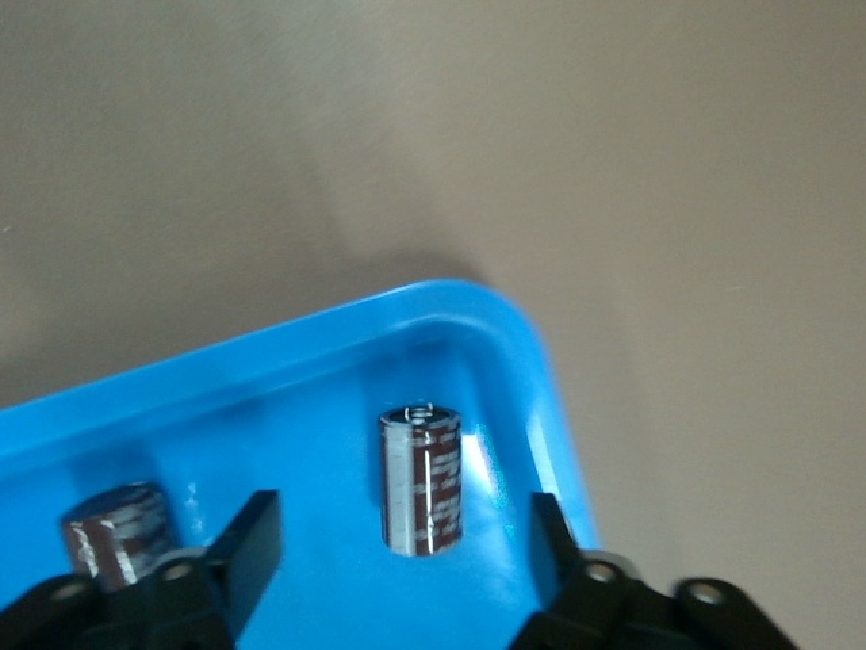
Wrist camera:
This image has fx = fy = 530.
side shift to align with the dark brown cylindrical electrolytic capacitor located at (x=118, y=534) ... left by 95 mm
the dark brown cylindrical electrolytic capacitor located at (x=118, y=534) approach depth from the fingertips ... 6 mm
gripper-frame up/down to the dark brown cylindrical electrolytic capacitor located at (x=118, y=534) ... down by 5 mm
